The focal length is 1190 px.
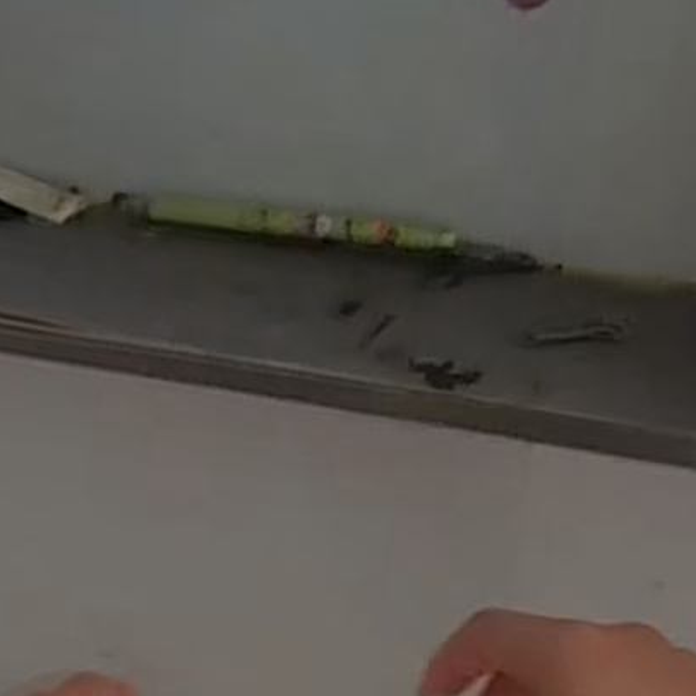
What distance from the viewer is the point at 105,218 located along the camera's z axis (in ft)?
1.632

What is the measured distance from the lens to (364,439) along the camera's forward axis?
0.629m

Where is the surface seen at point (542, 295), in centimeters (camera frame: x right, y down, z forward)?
(7.4, -1.9, 45.4)

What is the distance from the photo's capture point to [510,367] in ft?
1.343

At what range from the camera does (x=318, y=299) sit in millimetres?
449

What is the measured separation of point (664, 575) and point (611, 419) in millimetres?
222

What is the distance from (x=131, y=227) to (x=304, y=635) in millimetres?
266

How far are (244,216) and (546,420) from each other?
160 mm

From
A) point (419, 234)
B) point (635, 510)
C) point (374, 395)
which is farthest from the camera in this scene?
point (635, 510)

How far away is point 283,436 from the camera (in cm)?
63.6

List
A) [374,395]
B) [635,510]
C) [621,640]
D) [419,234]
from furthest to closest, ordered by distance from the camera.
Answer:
[635,510] > [419,234] > [374,395] > [621,640]

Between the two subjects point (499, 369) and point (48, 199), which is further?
point (48, 199)

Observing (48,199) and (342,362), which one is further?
(48,199)

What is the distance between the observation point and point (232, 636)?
652mm

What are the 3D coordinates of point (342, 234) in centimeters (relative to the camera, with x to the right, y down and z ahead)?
(-0.2, -4.5, 47.6)

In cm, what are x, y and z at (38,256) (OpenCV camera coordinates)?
(-12.2, -3.6, 47.3)

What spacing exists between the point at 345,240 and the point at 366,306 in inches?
1.67

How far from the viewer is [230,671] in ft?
2.142

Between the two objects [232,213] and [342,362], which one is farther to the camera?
[232,213]

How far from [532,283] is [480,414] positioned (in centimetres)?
8.3

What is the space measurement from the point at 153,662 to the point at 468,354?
33.0 centimetres

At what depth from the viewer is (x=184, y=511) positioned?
0.642m

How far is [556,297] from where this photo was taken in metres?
0.453
